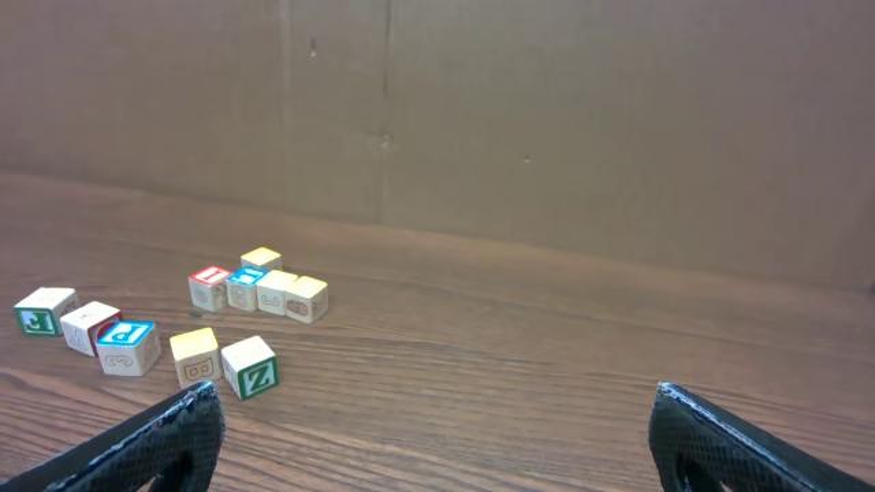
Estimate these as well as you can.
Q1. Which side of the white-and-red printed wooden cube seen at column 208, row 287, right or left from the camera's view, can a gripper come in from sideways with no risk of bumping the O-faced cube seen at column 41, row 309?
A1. right

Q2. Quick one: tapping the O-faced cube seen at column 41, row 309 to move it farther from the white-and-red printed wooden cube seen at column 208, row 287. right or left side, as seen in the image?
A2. right

